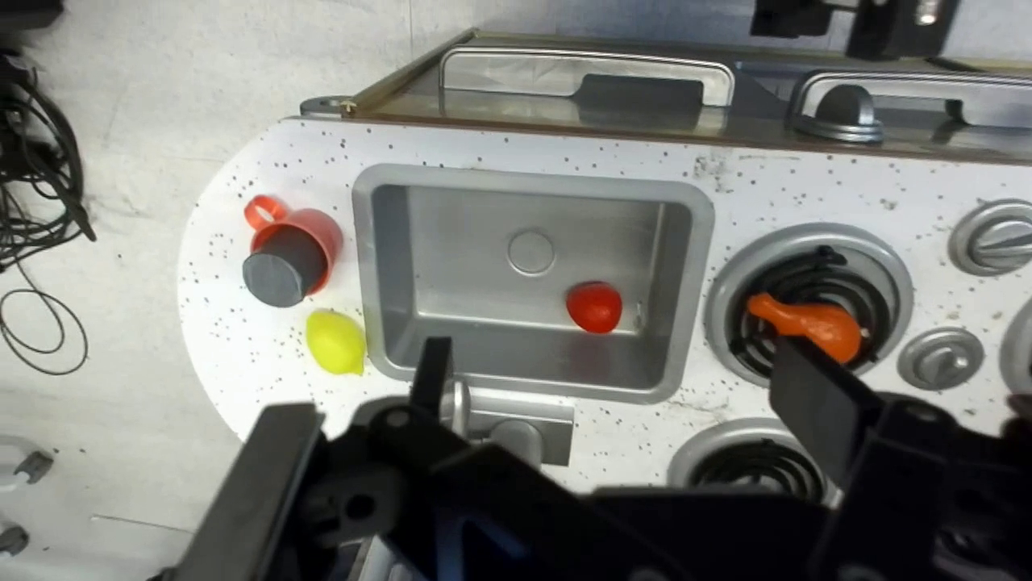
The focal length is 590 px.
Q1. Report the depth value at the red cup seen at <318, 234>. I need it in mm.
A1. 418 millimeters

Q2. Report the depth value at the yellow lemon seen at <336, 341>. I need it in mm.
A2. 456 millimeters

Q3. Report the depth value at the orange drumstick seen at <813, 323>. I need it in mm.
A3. 370 millimeters

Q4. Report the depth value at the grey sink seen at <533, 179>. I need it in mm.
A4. 393 millimeters

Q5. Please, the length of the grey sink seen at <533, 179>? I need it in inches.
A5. 9.9 inches

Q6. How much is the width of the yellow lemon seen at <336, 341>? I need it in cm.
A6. 4.4 centimeters

